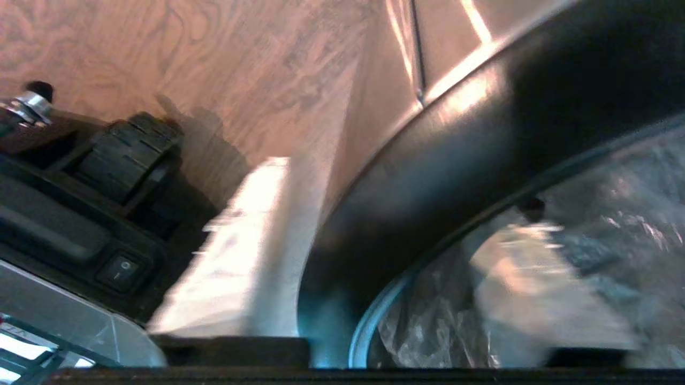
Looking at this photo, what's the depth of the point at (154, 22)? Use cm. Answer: 36.4 centimetres
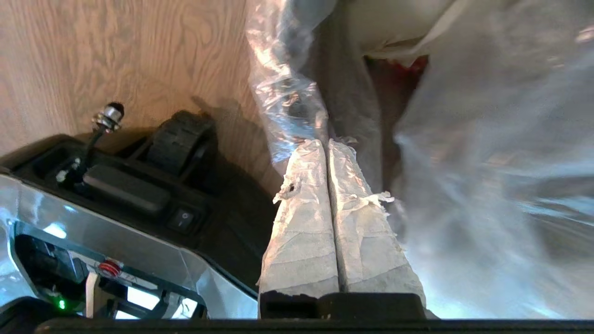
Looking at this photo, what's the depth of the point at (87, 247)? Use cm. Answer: 38.0 centimetres
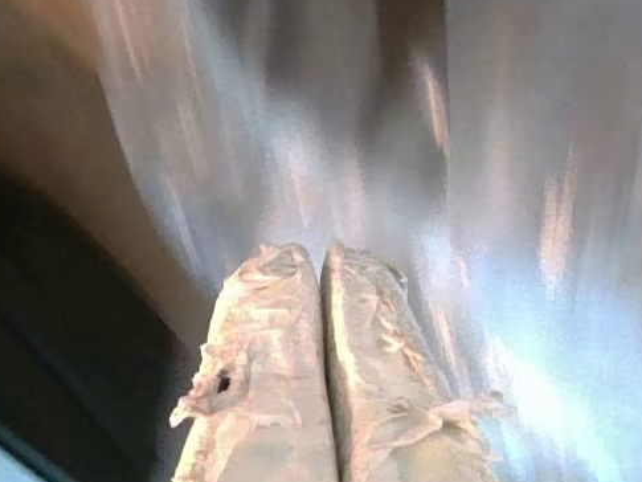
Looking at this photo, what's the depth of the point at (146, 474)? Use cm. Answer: 45.1 centimetres
